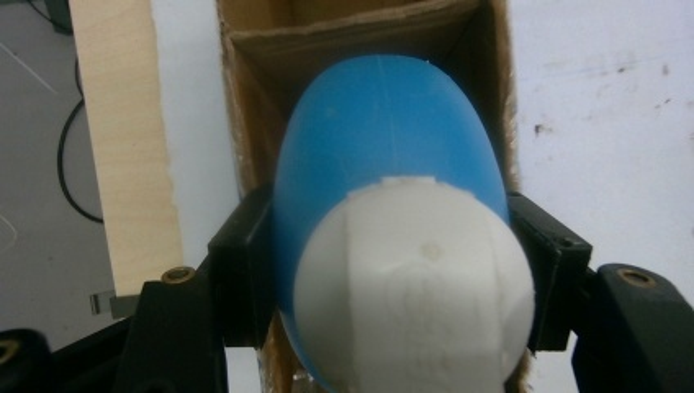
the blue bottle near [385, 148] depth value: 0.07 metres
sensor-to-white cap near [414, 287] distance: 0.05 metres
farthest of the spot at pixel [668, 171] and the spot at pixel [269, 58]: the spot at pixel [668, 171]
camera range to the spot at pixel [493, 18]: 0.12 metres
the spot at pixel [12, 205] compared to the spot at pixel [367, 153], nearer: the spot at pixel [367, 153]
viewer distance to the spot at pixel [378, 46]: 0.14 metres
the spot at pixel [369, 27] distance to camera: 0.12 metres
